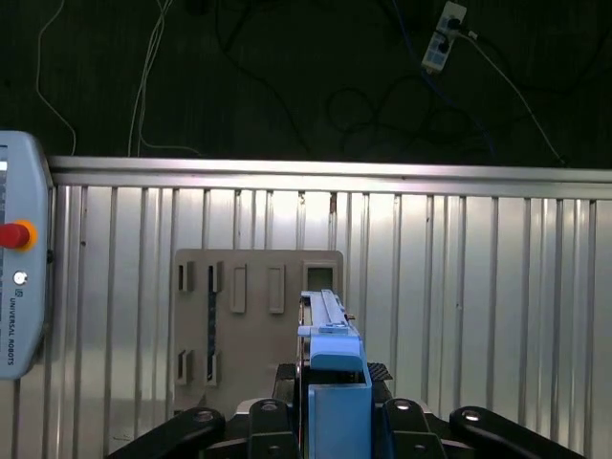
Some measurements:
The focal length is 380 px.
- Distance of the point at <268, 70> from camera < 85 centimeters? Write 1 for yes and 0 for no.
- 0
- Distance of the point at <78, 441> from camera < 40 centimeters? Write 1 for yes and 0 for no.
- 0
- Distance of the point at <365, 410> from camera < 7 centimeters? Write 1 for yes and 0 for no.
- 0
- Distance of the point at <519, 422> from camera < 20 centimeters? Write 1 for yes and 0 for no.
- 0
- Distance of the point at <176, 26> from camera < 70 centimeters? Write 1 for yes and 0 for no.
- 0
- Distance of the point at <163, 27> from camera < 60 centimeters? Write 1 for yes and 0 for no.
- 0
